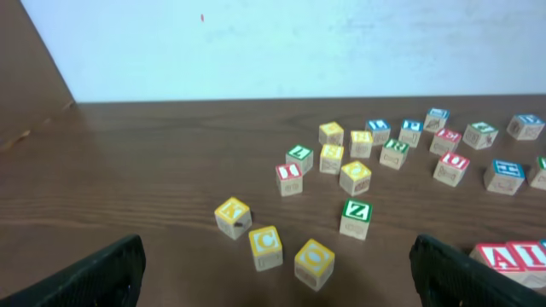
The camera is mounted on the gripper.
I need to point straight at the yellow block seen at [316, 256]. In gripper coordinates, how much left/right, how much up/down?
Right by 4.0 centimetres and down by 13.5 centimetres.

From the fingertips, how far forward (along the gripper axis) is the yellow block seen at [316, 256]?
12.6 centimetres.

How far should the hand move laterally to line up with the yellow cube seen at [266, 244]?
Left by 0.8 centimetres.

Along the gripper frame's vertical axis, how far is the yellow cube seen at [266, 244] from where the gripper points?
Down by 13.4 centimetres.

